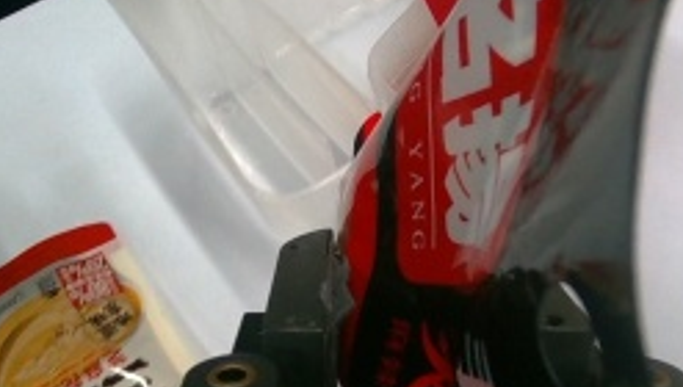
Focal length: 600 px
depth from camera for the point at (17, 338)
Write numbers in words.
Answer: Ten inches
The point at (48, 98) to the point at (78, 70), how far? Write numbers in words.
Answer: One inch
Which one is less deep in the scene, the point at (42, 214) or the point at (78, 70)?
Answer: The point at (42, 214)
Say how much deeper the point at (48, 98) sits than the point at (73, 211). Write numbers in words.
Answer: Two inches
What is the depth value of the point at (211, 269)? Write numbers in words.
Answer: Twelve inches
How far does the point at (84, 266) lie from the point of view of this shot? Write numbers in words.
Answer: Eleven inches
